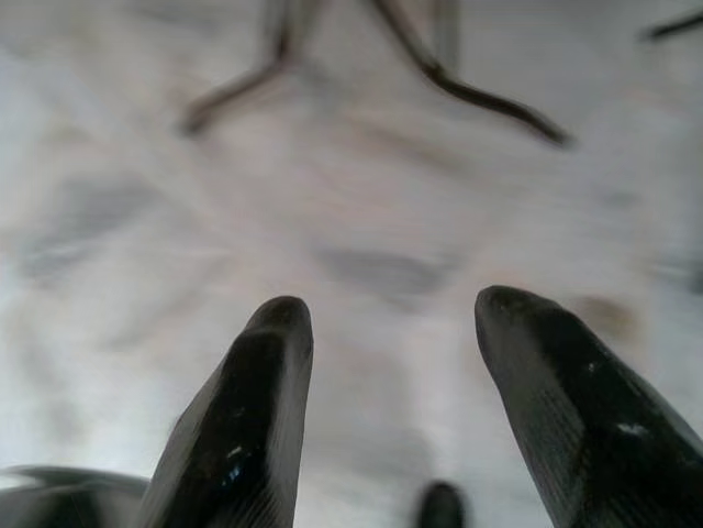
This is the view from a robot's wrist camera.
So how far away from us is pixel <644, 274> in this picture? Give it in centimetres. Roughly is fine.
78 centimeters.
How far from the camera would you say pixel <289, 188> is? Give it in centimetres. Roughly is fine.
81 centimeters.
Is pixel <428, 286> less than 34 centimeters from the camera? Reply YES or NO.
NO.
